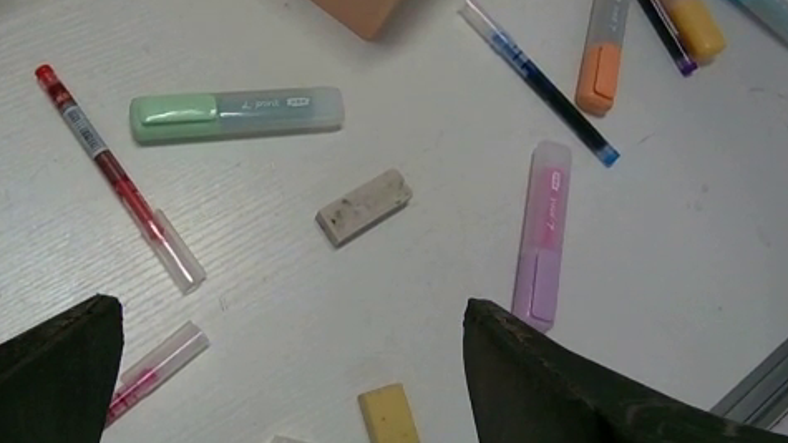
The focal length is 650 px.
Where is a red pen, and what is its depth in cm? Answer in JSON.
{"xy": [153, 224], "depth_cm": 33.3}
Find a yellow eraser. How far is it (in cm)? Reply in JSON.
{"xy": [385, 408], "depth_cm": 33.1}
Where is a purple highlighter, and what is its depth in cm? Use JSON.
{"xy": [551, 160], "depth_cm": 39.6}
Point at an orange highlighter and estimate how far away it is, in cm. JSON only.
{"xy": [599, 72], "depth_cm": 42.0}
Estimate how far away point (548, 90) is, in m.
0.417
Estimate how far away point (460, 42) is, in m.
0.419
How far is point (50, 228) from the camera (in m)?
0.326
